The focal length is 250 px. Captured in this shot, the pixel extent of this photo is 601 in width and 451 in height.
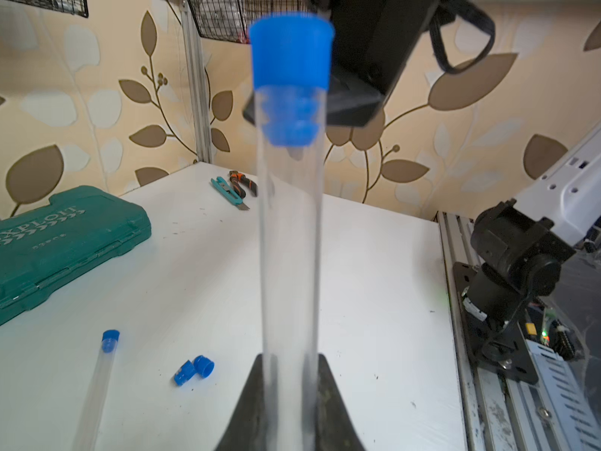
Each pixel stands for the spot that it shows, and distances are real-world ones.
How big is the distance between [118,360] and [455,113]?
714 millimetres

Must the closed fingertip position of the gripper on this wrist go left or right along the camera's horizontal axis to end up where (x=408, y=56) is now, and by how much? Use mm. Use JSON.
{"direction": "right", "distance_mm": 68}

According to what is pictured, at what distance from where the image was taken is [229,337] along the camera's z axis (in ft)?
1.028

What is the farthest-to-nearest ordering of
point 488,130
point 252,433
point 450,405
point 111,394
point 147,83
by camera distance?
point 147,83 > point 488,130 > point 450,405 > point 111,394 > point 252,433

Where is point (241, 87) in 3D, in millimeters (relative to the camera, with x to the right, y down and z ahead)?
(-170, -370, 714)

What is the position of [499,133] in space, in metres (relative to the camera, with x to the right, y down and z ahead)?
(0.420, -0.183, 0.547)

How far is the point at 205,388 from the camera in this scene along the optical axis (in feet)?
0.865

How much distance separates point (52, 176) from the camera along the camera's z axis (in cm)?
47.2

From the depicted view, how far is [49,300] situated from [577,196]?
0.654 m

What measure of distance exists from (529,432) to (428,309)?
15.1 centimetres

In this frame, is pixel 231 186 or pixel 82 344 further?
pixel 231 186

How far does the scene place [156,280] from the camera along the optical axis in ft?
1.236

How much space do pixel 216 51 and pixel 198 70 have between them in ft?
0.238

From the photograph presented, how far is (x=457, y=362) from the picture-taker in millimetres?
324

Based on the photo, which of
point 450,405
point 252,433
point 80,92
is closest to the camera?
point 252,433

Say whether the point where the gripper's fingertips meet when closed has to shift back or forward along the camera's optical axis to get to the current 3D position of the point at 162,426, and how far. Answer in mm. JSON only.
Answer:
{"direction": "forward", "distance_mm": 138}

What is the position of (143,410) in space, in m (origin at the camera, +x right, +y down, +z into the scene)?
(-0.154, 0.170, 0.241)

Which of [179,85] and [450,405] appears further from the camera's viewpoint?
[179,85]

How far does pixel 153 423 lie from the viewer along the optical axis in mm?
234

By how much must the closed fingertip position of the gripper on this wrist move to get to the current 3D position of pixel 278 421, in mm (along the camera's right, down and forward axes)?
(-2, -1, -28)

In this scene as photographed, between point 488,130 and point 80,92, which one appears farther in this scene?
point 488,130

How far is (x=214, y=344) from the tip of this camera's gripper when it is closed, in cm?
24.7

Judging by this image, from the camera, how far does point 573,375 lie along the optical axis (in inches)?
12.46

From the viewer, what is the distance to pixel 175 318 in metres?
0.328

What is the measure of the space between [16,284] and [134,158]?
1.331 feet

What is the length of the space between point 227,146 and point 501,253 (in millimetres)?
745

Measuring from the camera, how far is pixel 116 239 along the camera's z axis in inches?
15.41
